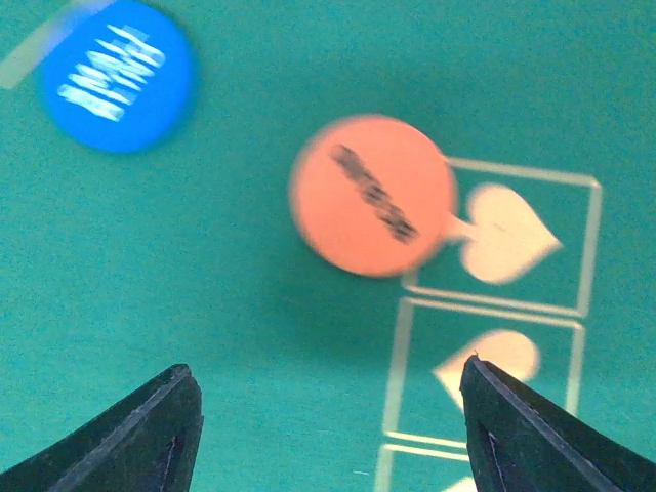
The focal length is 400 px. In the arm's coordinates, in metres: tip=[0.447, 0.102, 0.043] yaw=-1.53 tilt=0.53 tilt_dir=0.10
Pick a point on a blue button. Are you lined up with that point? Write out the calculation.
Blue button: pixel (116, 75)
Spot straight below the gripper: (334, 359)
Offset right in the image ~ -0.070 m
Offset up in the image ~ 0.092 m
Image right, in the arm's axes = (cos(yaw), sin(yaw)) = (cos(-1.53), sin(-1.53)) = (0.041, -0.999)
Image up, in the arm's axes = (-sin(yaw), cos(yaw)) = (0.999, 0.041)
Move = offset right * image right + offset up * image up = -0.070 * (0.041, -0.999) + 0.092 * (0.999, 0.041) = (0.089, 0.074) m
Goal = tip + move = (0.447, 0.102) + (0.089, 0.074) = (0.536, 0.176) m
Distance to move = sqrt(0.089**2 + 0.074**2) = 0.116 m
Lined up (within 0.02 m)? 0.116 >= 0.02, so no
